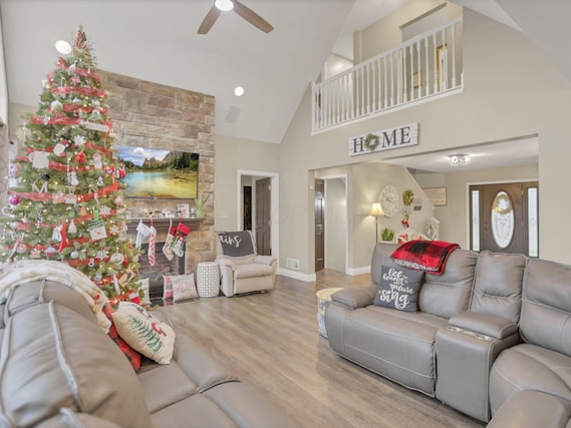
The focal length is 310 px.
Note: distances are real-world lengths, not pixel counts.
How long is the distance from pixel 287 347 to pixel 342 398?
3.07 feet

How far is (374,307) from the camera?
8.94 feet

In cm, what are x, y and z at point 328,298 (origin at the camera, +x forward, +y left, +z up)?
(316, -45, -88)

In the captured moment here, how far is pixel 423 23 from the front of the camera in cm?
619

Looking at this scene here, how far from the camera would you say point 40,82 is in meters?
4.31

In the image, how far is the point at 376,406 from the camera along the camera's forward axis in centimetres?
205

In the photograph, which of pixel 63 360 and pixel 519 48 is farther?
pixel 519 48

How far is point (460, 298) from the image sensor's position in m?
2.38

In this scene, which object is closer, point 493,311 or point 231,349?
point 493,311

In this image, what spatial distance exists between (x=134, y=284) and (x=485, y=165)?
7477 millimetres

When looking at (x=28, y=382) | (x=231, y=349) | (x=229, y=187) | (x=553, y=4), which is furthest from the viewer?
(x=229, y=187)

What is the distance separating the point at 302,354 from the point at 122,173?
2.45m

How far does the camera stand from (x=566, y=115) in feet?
9.13

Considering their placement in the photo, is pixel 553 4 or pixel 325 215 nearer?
pixel 553 4

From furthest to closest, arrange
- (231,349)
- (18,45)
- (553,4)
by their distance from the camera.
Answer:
(18,45) → (231,349) → (553,4)

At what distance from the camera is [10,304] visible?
1192 mm

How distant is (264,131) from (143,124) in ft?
7.60

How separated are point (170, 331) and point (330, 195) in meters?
5.50

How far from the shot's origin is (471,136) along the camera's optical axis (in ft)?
11.3

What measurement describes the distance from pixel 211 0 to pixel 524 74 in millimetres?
3824

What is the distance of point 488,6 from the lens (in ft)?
9.65

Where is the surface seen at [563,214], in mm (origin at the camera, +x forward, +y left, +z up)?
(2827, -2686, -1)

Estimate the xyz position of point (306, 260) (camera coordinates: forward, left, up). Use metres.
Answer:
(5.93, -0.42, -0.90)
